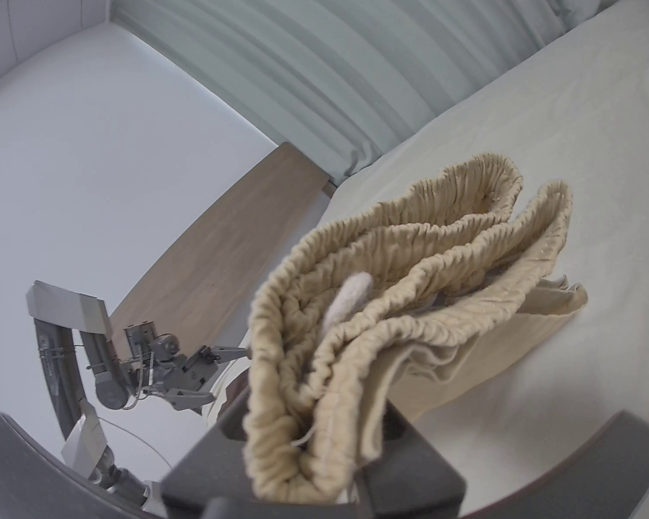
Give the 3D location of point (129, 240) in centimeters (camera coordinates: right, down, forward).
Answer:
(-86.9, -6.8, 80.2)

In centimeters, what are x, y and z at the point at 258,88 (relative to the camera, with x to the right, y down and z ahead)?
(-38.4, -100.1, 107.8)

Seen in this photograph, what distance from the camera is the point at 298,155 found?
135.6cm

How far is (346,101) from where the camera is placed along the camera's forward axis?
102.2cm

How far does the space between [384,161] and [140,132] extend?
4.413 ft

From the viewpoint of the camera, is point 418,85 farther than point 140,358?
Yes

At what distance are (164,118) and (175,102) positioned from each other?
157 millimetres

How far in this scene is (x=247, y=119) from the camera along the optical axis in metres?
1.263

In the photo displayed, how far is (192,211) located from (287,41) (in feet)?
3.316

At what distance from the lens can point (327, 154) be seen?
1.286 metres

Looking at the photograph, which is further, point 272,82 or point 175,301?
point 272,82

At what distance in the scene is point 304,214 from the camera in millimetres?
1276

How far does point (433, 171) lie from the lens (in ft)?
1.952

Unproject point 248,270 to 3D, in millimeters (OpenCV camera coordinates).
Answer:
(-351, 55, 1016)

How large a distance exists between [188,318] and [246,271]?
0.333m

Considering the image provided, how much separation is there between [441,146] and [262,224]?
2.868 ft

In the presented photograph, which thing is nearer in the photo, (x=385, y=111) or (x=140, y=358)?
(x=140, y=358)

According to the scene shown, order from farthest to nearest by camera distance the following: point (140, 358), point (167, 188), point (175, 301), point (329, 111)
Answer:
1. point (329, 111)
2. point (167, 188)
3. point (175, 301)
4. point (140, 358)

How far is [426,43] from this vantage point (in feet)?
2.137

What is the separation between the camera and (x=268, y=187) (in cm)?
119.3

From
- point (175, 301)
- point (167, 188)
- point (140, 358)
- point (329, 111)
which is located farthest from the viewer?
point (329, 111)

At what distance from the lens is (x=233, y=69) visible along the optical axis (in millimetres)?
1006

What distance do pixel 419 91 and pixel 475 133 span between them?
53.3cm
